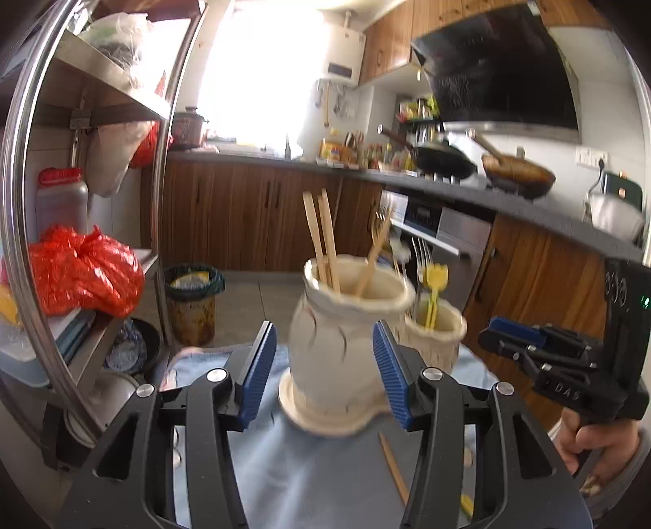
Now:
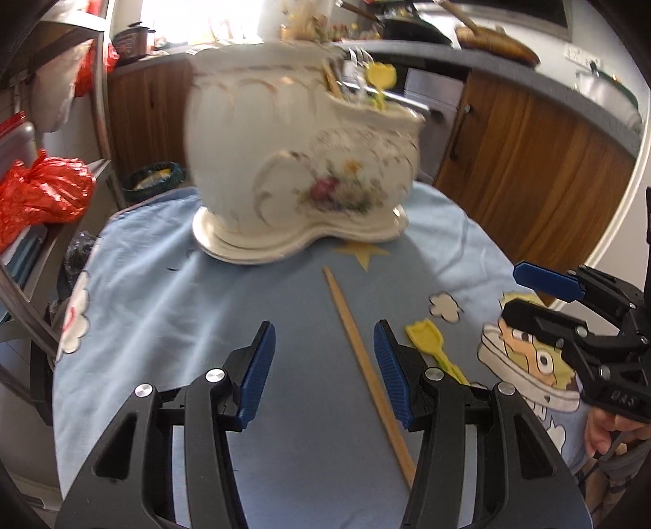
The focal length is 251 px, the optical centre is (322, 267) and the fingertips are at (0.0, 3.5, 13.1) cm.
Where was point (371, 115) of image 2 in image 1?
[431, 340]
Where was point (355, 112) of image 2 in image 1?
[421, 337]
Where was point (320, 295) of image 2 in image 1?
[377, 455]
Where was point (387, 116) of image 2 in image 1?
[442, 340]
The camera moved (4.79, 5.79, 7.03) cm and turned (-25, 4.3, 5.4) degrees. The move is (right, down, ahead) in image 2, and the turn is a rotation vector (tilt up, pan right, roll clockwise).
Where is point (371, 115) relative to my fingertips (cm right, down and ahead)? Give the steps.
Match in image 1: (431, 340)
Lens distortion: too large to triangulate
Depth by eye ≈ 13.1 cm
Right of the camera ≈ 3.0 cm
Down from the camera ≈ -9.2 cm
From the fingertips = (right, down, depth) − fingertips = (3.0, -9.2, 13.1) − (0.0, 3.5, 13.1) = (3.0, -12.7, 0.0) cm
Between the fingers? no
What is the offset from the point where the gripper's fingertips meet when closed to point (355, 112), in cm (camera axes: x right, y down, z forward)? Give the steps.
Match in image 1: (421, 337)
Lens distortion: too large to triangulate
Depth by eye ≈ 13.2 cm
Right of the camera ≈ 2.1 cm
Down from the camera ≈ -9.5 cm
From the fingertips = (right, down, depth) − fingertips = (2.1, -9.5, 13.2) − (0.0, 3.5, 13.1) = (2.1, -13.0, 0.1) cm
Between the fingers? no
